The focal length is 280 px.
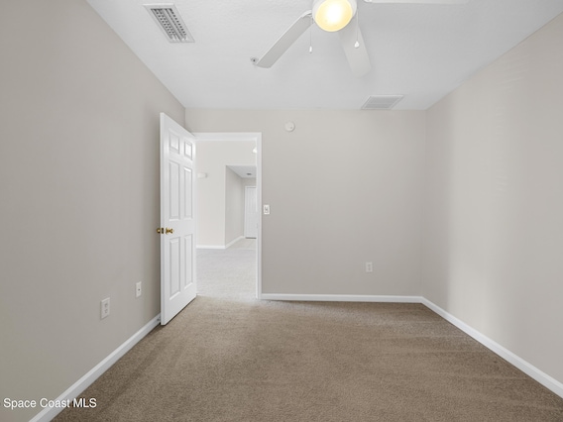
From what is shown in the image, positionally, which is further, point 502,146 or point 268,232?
point 268,232

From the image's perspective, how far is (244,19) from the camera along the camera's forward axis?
6.04 feet

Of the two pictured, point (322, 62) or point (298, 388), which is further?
point (322, 62)

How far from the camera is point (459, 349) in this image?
2.30m

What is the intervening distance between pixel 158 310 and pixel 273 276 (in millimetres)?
1353

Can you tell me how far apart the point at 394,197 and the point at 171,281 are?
2.77 meters

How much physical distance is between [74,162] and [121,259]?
2.67 ft

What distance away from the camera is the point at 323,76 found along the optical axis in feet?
8.59

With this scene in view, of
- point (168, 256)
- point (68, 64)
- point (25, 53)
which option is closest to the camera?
point (25, 53)

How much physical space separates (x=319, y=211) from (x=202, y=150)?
18.8 feet

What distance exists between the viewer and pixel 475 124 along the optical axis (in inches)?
100

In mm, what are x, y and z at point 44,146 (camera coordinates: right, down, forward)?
(-1229, -336, 1424)

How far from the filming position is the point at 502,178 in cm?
222

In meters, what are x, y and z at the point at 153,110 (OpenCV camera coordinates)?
(-1.23, -0.96, 2.63)

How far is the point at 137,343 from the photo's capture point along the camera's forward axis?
2.32 m

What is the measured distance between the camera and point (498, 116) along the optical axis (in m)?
2.27

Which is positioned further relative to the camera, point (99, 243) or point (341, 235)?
point (341, 235)

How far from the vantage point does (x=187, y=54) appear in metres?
2.27

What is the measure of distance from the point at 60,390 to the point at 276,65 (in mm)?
2721

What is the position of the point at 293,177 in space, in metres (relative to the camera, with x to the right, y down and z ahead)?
(0.16, -0.42, 3.48)

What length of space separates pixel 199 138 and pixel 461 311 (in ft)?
11.7

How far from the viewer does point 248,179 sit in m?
11.2

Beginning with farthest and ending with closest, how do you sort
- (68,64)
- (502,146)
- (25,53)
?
(502,146) > (68,64) > (25,53)
